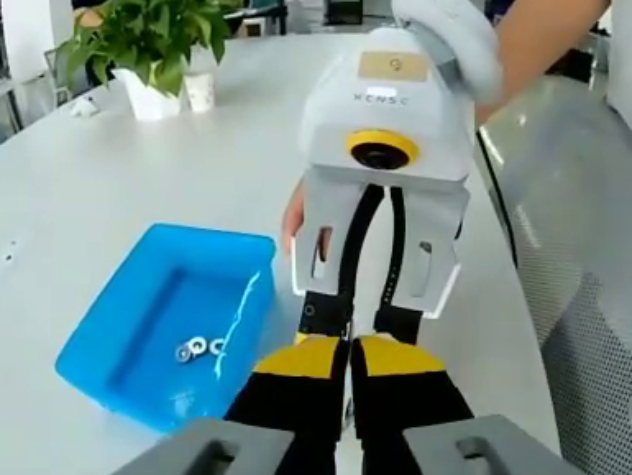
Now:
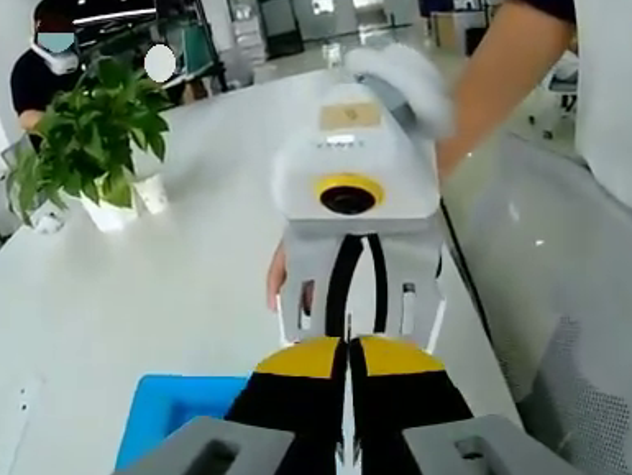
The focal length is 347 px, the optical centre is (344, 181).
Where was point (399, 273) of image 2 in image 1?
moved
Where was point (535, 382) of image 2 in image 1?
[558, 330]
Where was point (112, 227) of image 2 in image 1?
[150, 117]
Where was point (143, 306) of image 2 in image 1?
[167, 183]
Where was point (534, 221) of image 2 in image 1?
[577, 170]
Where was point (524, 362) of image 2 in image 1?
[548, 305]
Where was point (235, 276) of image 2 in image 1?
[270, 172]
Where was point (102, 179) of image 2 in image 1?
[156, 64]
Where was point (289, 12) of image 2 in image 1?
out of view
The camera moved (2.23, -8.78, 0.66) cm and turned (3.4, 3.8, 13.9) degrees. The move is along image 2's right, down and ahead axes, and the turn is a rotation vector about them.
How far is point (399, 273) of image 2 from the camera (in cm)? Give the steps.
Match in image 1: it moved, so can't triangulate
Depth by eye ~ 16.7 cm
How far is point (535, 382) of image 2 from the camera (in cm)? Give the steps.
Match in image 1: (558, 330)
Lens distortion: too large to triangulate
Depth by eye ~ 24.1 cm
